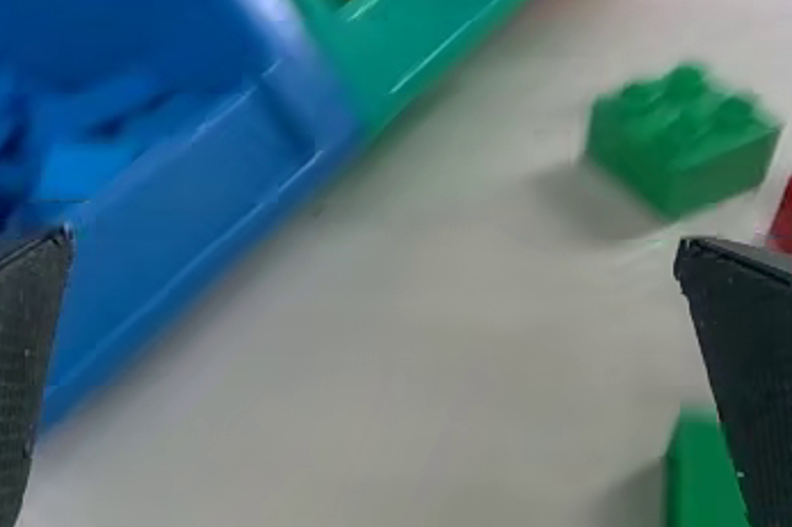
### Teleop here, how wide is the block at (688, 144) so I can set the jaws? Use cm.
It measures about 4.1 cm.

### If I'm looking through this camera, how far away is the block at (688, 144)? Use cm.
About 21.4 cm.

